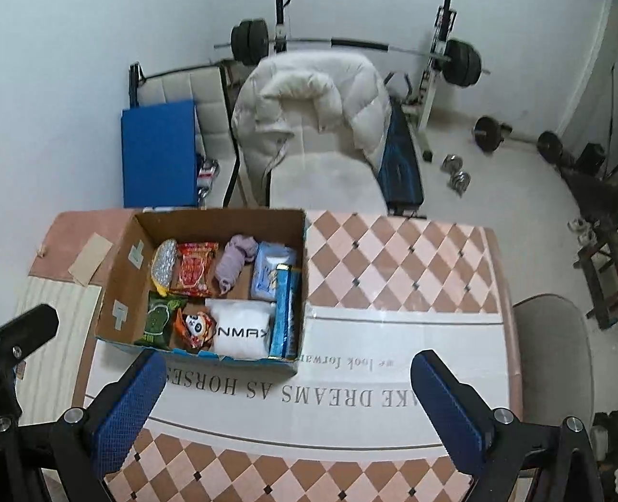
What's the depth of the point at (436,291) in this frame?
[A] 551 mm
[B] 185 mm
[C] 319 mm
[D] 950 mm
A
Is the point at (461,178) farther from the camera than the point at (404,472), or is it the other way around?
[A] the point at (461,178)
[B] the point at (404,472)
A
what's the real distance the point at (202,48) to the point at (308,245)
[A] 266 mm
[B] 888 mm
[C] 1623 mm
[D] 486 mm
C
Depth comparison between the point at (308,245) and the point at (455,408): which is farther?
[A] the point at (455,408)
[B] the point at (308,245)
B
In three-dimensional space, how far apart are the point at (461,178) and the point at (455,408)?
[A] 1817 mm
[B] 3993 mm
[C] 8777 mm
A
